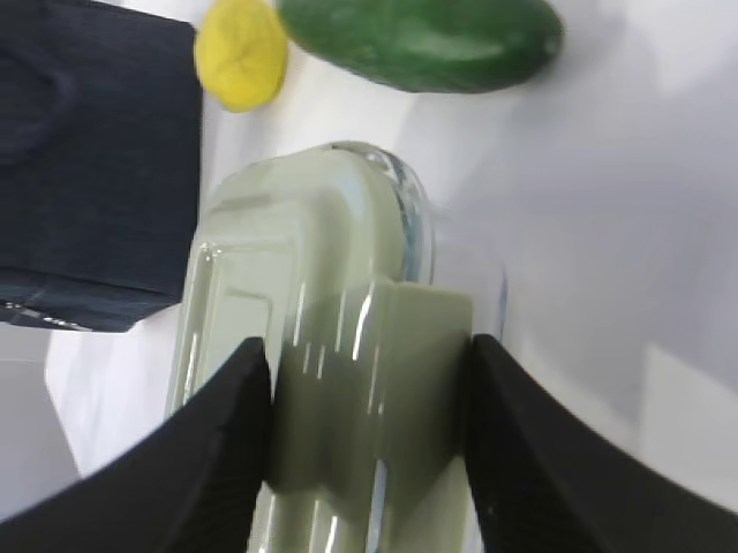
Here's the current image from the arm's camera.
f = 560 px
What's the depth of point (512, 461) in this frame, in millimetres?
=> 84 mm
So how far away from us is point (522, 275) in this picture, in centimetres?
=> 16.9 cm
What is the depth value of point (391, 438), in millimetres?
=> 97 mm
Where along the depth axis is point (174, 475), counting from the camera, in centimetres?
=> 7.0 cm
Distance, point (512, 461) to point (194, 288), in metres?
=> 0.110 m
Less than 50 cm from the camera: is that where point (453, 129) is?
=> Yes
